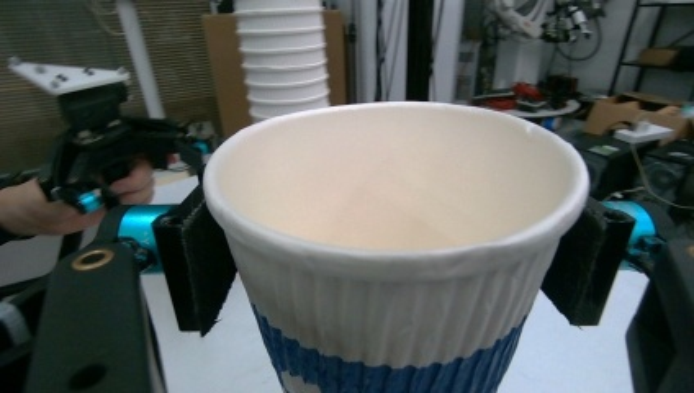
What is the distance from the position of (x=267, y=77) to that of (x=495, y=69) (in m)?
3.166

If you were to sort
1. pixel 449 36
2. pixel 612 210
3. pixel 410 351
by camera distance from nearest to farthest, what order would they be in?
pixel 410 351
pixel 612 210
pixel 449 36

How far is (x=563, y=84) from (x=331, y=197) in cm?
349.1

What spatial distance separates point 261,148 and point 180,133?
0.213 meters

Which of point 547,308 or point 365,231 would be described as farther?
point 547,308

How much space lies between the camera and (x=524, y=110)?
2733mm

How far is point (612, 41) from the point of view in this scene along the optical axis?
2.844m

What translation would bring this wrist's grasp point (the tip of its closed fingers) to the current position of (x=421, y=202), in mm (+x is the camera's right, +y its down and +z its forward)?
(18, -4, 17)

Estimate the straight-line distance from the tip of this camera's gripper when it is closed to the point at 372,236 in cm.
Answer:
2.5

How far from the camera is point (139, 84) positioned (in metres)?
1.962

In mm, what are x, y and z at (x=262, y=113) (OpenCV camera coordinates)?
(-79, -76, 331)

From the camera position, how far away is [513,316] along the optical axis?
0.064 meters

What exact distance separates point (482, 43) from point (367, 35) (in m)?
1.571

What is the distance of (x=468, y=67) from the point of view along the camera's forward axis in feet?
9.711

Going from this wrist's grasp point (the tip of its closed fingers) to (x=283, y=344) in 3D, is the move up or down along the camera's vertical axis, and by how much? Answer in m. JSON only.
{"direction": "down", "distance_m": 0.023}

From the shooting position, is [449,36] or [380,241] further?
[449,36]

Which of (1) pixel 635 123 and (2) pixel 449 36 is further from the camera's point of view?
(2) pixel 449 36

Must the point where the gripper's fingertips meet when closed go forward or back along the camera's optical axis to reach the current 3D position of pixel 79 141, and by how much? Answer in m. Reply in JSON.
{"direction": "forward", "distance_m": 0.140}

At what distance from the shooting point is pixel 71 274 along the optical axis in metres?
0.061

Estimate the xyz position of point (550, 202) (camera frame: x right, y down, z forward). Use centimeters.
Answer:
(4.8, 0.2, 8.3)

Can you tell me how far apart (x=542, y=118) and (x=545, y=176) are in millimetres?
3073

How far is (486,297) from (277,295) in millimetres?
34

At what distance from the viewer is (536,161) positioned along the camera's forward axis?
3.58 inches

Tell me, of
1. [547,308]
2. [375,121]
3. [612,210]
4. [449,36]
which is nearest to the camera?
[612,210]

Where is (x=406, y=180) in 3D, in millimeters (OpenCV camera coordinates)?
(22, -5, 130)

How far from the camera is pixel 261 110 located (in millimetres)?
331

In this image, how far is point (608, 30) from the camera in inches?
111.96
